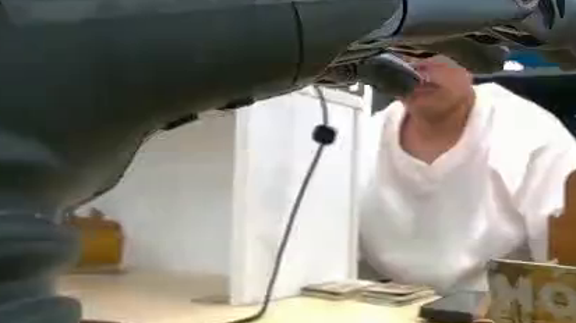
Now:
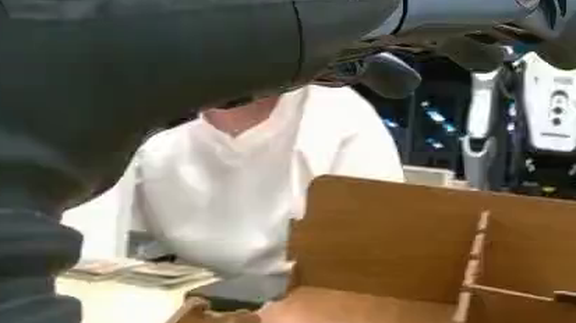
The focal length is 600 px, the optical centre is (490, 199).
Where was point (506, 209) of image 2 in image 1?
out of view
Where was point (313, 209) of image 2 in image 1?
[571, 203]
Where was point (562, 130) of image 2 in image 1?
out of view
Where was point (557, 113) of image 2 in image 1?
out of view
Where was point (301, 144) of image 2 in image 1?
[493, 161]
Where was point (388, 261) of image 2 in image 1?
out of view
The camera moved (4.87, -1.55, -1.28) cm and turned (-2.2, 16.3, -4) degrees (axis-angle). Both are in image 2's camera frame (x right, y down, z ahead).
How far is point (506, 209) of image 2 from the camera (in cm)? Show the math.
Same point in image 1: out of view, so can't triangulate
Depth by eye: about 31.3 cm
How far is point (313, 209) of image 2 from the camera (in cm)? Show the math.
Same point in image 1: (571, 203)
Lens distortion: small
With the camera's turn undone = (571, 203) rotated by (2.2, -16.3, 4) degrees = (400, 179)
Parallax in x = 400 - 313 = 87 px
Pixels from centre = 400 - 490 = -90 px
Depth = (focal length * move right - pixels from centre * move ahead) / parallax = (600 * 4.87 - (-90) * (-1.28)) / 87 = (2922 - 115.2) / 87 = 2806.8 / 87 = 32.3 cm
